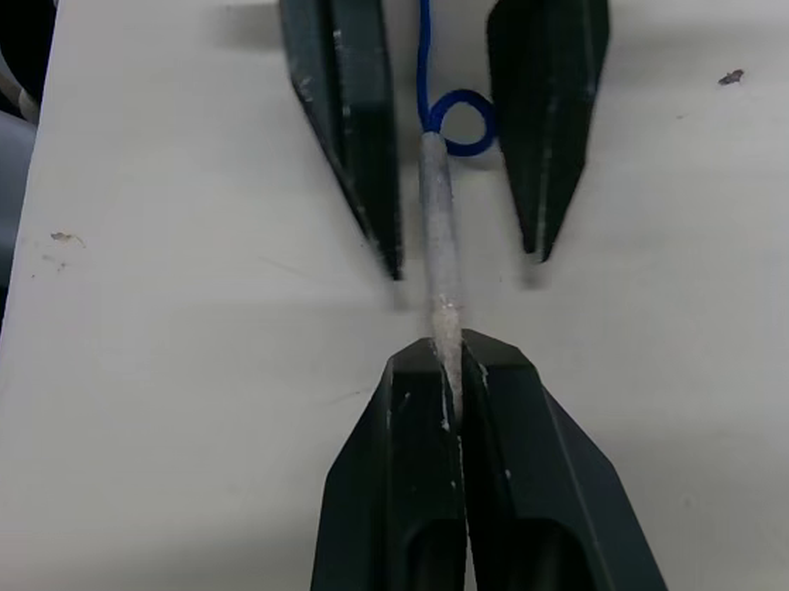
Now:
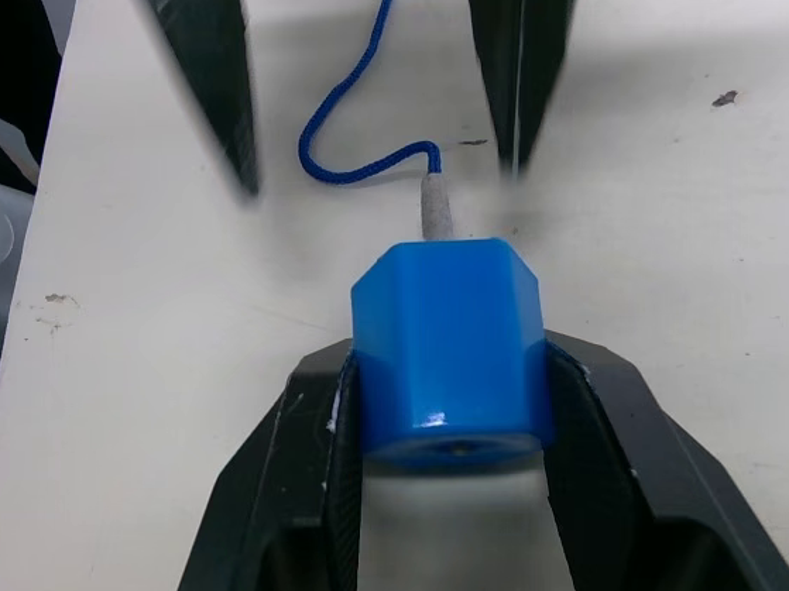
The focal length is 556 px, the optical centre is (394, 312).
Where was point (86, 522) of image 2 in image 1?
[96, 454]
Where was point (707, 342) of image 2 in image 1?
[688, 317]
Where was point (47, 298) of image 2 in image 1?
[52, 236]
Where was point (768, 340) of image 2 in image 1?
[744, 319]
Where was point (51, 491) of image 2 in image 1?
[61, 423]
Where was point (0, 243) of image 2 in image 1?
out of view
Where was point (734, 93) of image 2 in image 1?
[740, 72]
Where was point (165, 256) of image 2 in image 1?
[172, 200]
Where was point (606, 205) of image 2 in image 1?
[606, 178]
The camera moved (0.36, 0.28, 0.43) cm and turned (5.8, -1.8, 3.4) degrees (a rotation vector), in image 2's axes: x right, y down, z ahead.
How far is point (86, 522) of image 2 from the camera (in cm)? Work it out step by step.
Same point in image 1: (96, 454)
Lens distortion: small
With the camera's turn undone = (96, 454) rotated by (-5.8, 1.8, -3.4) degrees = (119, 530)
Disparity in x = 119 - 86 = 33 px
Pixels from centre = 119 - 394 = -275 px
Depth = (focal length · move right - pixels from centre · move ahead) / disparity = (556 · 0.36 - (-275) · 0.43) / 33 = (200.16 - (-118.25)) / 33 = 318.41 / 33 = 9.6 cm
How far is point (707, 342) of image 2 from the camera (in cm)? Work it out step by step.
Same point in image 1: (688, 317)
Lens distortion: small
With the camera's turn undone = (688, 317) rotated by (-5.8, 1.8, -3.4) degrees = (714, 356)
Disparity in y = 356 - 342 = 14 px
Pixels from centre = 356 - 312 = 44 px
Depth = (focal length · move down - pixels from centre · move ahead) / disparity = (556 · 0.28 - 44 · 0.43) / 14 = (155.68 - 18.92) / 14 = 136.76 / 14 = 9.8 cm
